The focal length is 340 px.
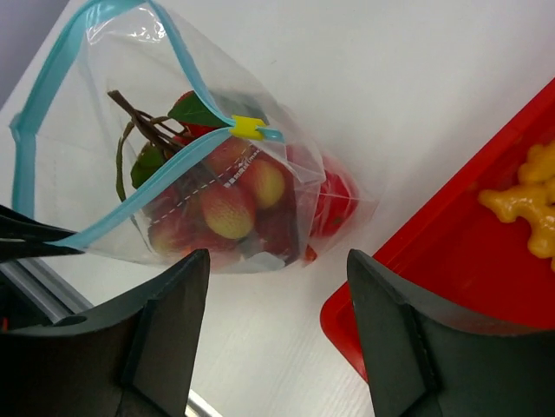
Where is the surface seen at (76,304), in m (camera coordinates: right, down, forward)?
(-0.273, 0.123, 0.450)

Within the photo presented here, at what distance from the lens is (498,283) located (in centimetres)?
30.3

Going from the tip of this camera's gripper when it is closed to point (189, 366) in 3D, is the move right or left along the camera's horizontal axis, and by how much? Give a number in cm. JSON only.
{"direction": "left", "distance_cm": 3.0}

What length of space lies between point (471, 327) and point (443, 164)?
1.045ft

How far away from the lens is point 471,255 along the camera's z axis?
1.032 feet

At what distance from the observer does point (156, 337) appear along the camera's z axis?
8.6cm

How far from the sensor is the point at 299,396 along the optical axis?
33.6 cm

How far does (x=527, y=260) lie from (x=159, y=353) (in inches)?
12.94

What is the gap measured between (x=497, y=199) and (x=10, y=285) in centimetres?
62.0

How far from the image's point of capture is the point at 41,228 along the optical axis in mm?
182

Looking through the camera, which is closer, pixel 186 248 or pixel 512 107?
pixel 186 248

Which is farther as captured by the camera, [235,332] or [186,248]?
[235,332]

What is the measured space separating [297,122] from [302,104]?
0.083 ft

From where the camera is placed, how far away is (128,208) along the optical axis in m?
0.170

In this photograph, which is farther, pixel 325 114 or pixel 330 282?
pixel 325 114

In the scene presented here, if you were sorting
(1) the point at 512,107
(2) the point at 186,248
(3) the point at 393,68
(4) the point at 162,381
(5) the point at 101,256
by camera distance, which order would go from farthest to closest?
(5) the point at 101,256 → (3) the point at 393,68 → (1) the point at 512,107 → (2) the point at 186,248 → (4) the point at 162,381

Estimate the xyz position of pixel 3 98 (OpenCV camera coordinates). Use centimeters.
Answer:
(-52.1, -21.3, 63.0)

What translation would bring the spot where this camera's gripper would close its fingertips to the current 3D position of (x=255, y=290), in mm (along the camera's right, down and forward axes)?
(-27, 67, 227)

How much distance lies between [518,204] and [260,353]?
0.934ft

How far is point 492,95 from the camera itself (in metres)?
0.347

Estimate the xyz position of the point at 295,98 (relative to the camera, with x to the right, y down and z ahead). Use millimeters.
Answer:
(18, -141, 421)

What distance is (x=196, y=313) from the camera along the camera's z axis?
12.6 centimetres

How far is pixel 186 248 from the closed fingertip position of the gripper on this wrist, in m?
0.098

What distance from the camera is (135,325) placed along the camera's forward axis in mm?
75

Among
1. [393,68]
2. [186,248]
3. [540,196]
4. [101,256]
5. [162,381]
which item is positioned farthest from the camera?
[101,256]

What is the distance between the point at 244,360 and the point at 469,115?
0.349 metres

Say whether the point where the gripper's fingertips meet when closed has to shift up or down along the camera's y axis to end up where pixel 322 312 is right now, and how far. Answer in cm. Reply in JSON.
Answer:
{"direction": "down", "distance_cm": 6.1}
